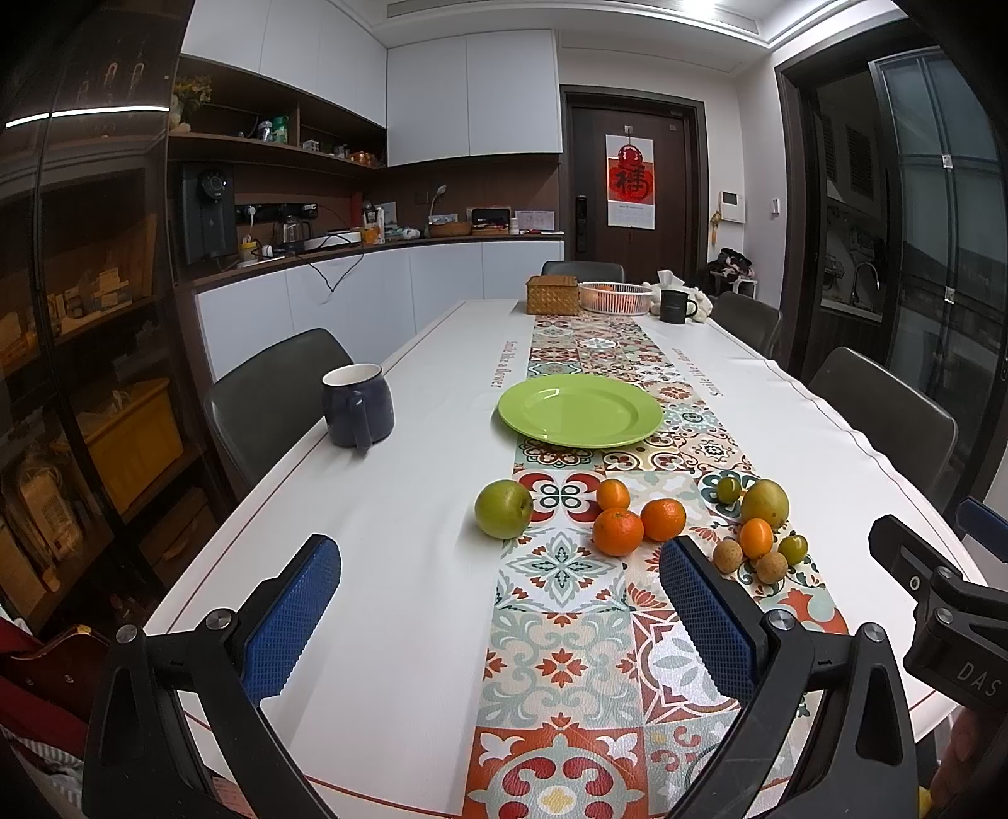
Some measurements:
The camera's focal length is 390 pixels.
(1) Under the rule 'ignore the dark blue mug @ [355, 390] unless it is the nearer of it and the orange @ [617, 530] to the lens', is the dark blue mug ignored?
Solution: Yes.
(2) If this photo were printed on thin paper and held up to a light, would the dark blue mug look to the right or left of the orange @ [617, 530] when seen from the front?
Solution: Left.
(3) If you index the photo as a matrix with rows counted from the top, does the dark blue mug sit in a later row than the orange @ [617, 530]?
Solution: No.
